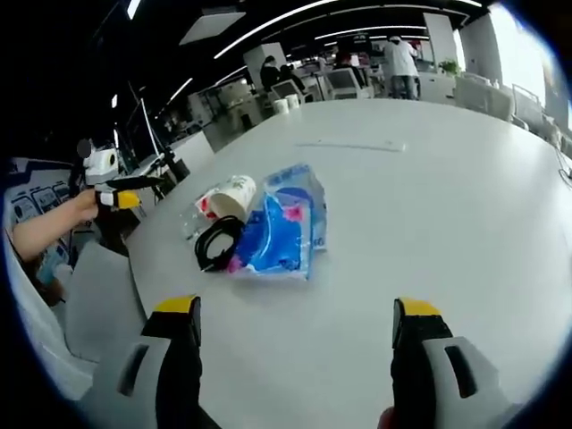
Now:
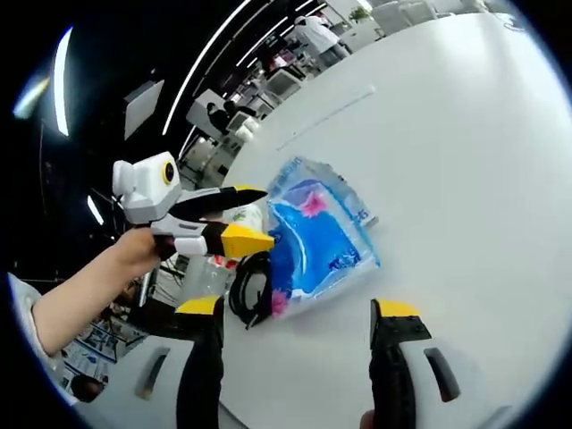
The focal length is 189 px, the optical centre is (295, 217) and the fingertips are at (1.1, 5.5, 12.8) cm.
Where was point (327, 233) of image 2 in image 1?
[290, 239]
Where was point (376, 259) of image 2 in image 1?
[307, 275]
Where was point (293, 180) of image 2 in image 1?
[293, 182]
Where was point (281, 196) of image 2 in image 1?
[277, 188]
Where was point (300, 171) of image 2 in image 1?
[302, 178]
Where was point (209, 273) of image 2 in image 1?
[191, 214]
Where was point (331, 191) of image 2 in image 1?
[311, 211]
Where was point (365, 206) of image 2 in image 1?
[325, 237]
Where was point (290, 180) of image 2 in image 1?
[291, 180]
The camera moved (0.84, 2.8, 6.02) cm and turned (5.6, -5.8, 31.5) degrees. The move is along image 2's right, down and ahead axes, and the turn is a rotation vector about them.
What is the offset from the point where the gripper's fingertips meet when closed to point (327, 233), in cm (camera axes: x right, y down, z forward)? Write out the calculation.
Match in image 1: (290, 239)
Lens distortion: small
Corrected for the turn = (290, 239) rotated by (-5.6, 5.8, -31.5) degrees = (326, 251)
Shift in y = 251 - 233 = 18 px
Pixels from centre = 251 - 217 = 34 px
Depth = (focal length * move down - pixels from centre * move ahead) / shift = (189 * 2.8 - 34 * 6.02) / 18 = (529.2 - 204.68) / 18 = 324.52 / 18 = 18.0 cm
Right of the camera = (x - centre x) * depth / focal length = (327 - 295) * 18.0 / 189 = 3.0 cm
Down from the camera = (y - centre y) * depth / focal length = (233 - 217) * 18.0 / 189 = 1.5 cm
From the fingertips = (right, down, depth) - fingertips = (3.0, 1.5, 18.0) - (1.1, 5.5, 12.8) = (1.9, -4.0, 5.2) cm
Between the fingers? no
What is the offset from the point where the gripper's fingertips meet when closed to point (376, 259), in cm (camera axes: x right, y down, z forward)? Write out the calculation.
Match in image 1: (307, 275)
Lens distortion: too large to triangulate
Depth ~ 12.5 cm
Right of the camera ~ 5.9 cm
Down from the camera ~ 3.0 cm
From the fingertips = (right, down, depth) - fingertips = (5.9, 3.0, 12.5) - (1.1, 5.5, 12.8) = (4.8, -2.5, -0.3) cm
Between the fingers? no
